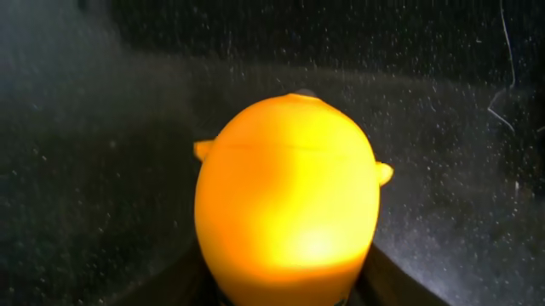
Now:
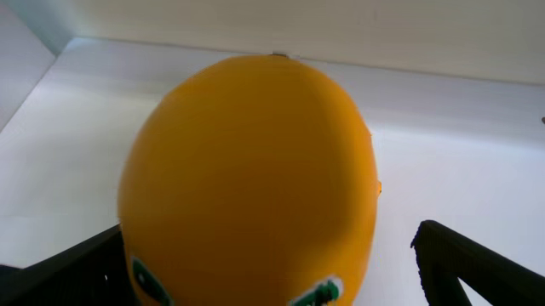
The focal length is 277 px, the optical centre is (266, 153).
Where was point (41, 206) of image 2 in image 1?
out of view
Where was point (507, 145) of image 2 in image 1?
out of view
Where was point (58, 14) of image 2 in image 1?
out of view
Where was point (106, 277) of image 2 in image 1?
on the gripper
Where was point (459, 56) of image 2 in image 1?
out of view
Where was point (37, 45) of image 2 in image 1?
out of view
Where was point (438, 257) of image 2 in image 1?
on the gripper
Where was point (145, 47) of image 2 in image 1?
out of view
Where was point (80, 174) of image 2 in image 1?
out of view
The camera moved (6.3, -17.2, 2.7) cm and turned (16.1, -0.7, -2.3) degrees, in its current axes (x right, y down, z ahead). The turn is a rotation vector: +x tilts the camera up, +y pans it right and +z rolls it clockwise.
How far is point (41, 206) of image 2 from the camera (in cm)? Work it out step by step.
Match in image 1: out of view, so can't triangulate
Estimated depth ≈ 18.0 cm
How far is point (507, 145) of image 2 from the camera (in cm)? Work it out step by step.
Match in image 1: out of view, so can't triangulate
Estimated depth ≈ 19.5 cm
